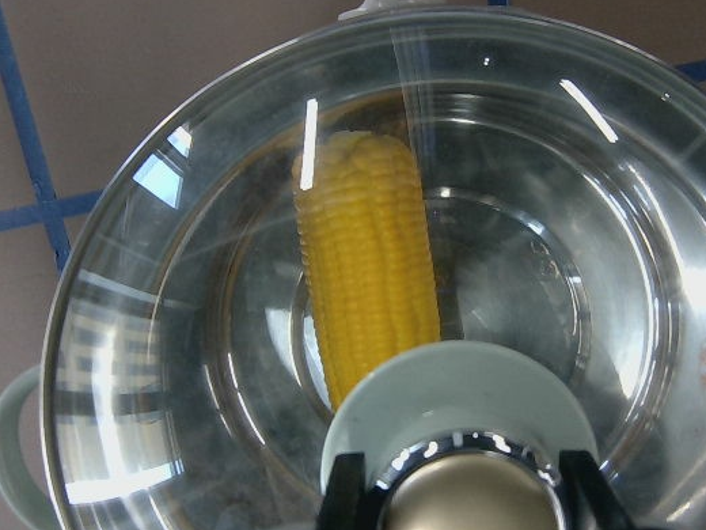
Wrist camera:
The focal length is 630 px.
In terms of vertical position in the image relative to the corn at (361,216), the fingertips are further down.
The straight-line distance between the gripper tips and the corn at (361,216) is 10cm.
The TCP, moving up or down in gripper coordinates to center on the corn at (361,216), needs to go 7cm up.
